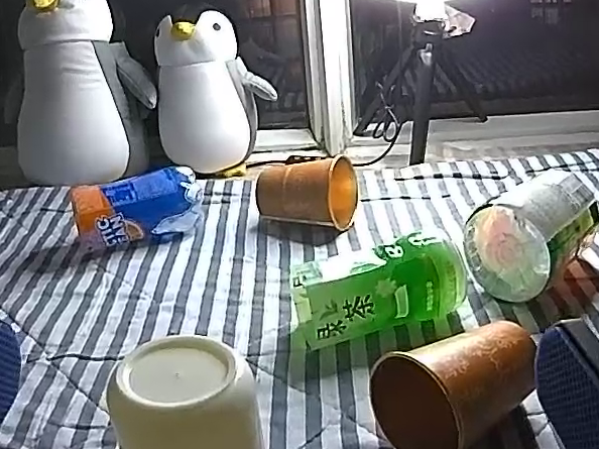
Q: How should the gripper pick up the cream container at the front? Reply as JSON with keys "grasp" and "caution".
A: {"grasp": "close the jaws across its sides from above", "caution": "squeeze gently and keep it level so it doesn't slip"}
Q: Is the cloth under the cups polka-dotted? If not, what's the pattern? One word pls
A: Striped
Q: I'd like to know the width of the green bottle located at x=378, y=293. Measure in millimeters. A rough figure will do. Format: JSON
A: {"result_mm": 60}
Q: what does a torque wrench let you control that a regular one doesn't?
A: How tightly a fastener is turned
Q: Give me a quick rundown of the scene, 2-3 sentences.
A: Several cups and drink containers are scattered over a quilted cloth, most of them lying on their sides. Two plush penguins sit at the back by a window, next to a black tripod-like stand with a bright light above it. Dark blue parts, probably the gripper's fingers, poke in at the left and right edges.
